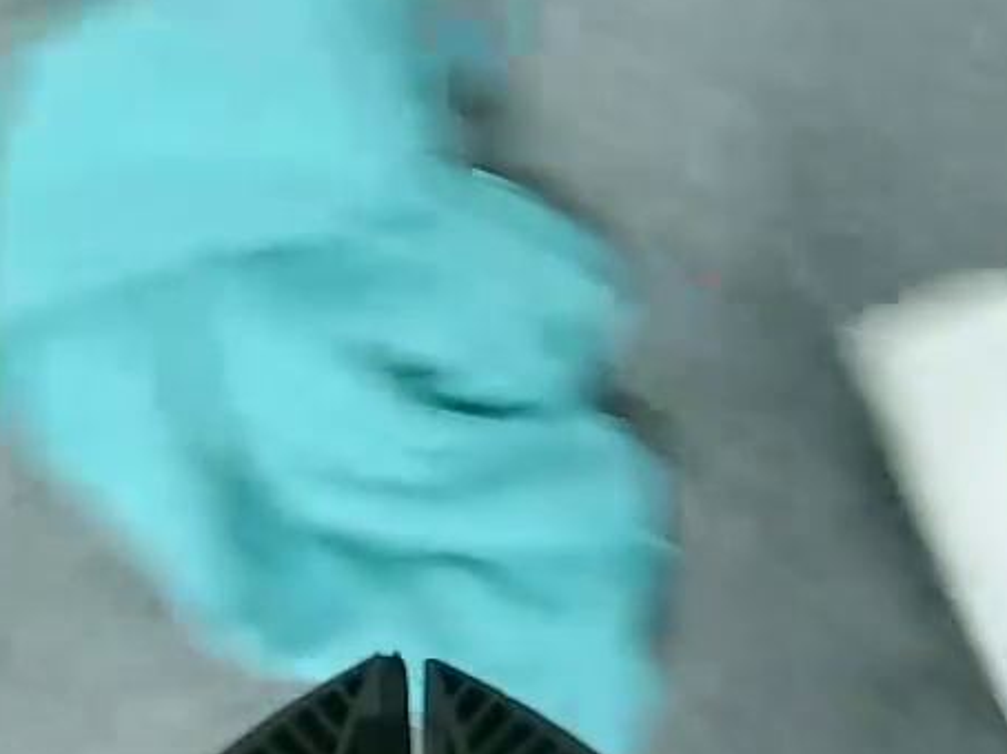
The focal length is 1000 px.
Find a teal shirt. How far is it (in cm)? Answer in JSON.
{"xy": [320, 362], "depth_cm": 24.0}
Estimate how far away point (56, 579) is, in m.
0.297
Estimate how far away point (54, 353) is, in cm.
25.3
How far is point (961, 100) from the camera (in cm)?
28.2
